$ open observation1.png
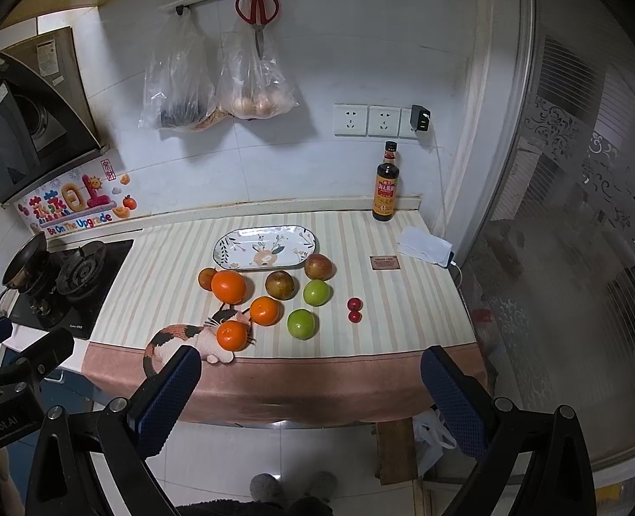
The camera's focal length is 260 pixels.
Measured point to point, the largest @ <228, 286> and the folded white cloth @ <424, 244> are 51.3 cm apart.
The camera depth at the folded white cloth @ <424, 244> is 68.2 cm.
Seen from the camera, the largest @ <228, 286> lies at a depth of 55.0 cm.
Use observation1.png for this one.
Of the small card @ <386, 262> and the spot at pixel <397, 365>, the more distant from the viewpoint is the small card @ <386, 262>.
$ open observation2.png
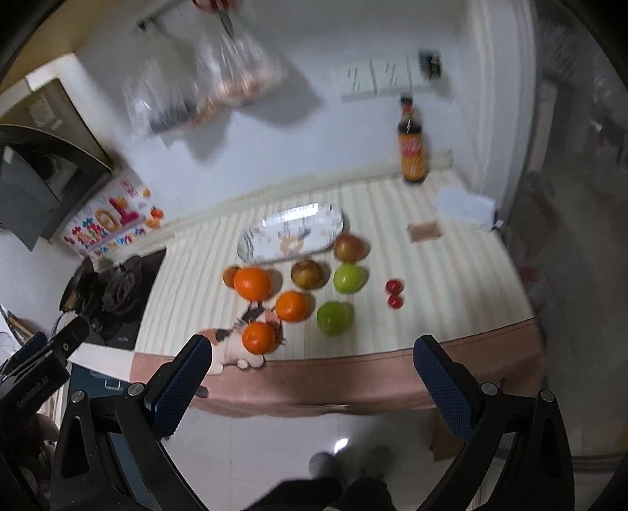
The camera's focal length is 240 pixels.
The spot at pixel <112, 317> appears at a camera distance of 65.1 cm.
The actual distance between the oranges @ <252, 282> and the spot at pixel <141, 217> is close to 62.8 cm.
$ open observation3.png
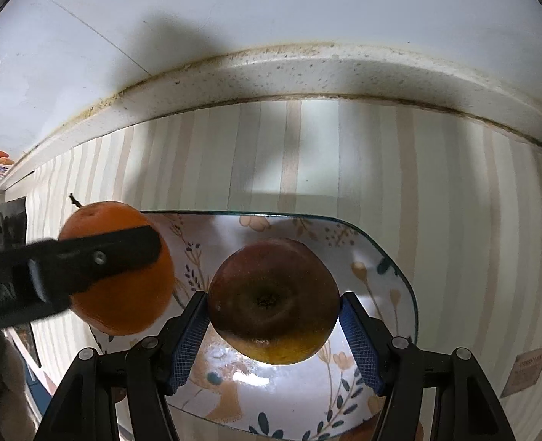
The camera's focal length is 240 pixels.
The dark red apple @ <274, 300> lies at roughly 8.9 cm from the camera.
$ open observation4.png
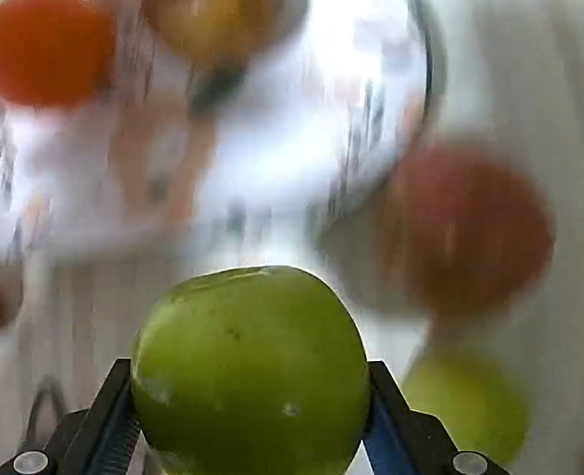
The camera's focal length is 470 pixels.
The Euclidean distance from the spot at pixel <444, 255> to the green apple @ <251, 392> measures 8.6 cm.
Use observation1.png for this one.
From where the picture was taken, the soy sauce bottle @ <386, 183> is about 68.8 cm away.
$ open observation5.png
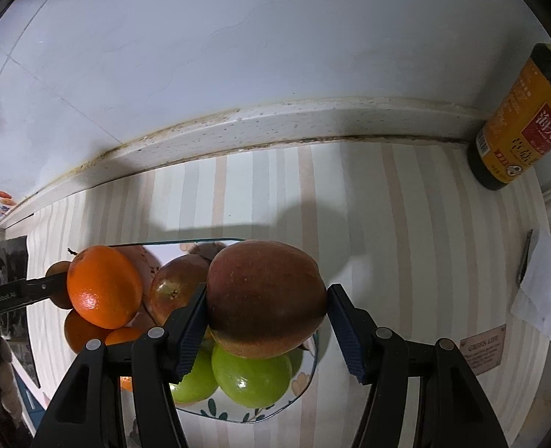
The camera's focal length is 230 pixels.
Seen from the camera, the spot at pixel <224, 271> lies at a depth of 9.8 cm.
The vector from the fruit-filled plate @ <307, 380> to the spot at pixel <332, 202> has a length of 14.4 cm.
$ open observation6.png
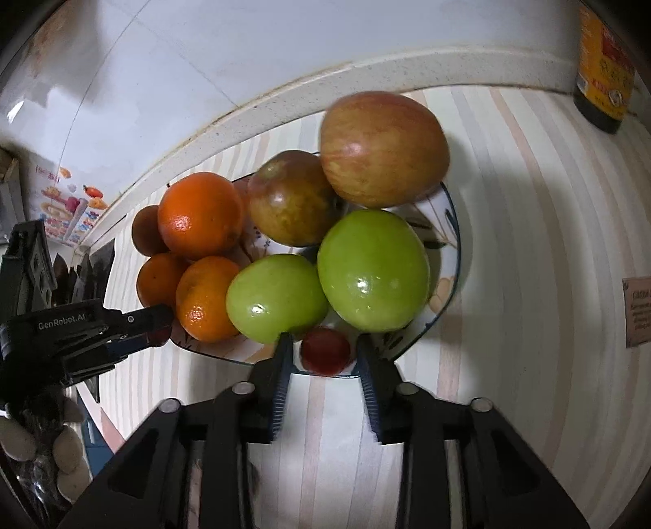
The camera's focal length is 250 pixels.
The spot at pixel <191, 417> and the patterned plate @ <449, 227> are 14.3 cm apart.
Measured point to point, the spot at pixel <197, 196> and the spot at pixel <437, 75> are 24.2 cm apart.
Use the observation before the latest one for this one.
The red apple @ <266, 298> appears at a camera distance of 9.0 cm.
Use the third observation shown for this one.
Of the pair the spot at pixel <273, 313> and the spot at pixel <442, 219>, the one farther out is the spot at pixel <442, 219>.
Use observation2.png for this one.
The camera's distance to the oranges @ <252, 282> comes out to 47.4 cm.
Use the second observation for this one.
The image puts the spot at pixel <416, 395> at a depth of 32.4 cm.
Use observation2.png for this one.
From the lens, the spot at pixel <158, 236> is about 80.4 cm away.
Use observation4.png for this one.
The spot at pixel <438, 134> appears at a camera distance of 20.2 cm.
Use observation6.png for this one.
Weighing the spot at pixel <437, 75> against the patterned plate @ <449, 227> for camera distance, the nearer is the patterned plate @ <449, 227>.
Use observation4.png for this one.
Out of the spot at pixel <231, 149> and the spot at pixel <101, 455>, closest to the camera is the spot at pixel <101, 455>.
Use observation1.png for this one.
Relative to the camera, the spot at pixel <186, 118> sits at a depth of 48.5 cm.
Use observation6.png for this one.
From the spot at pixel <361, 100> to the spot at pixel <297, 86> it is 16.3 cm.
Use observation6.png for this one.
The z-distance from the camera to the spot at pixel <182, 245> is 16.9 cm.
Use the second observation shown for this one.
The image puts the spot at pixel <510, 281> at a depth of 36.0 cm.
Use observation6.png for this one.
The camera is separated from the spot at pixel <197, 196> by 16.0 cm.
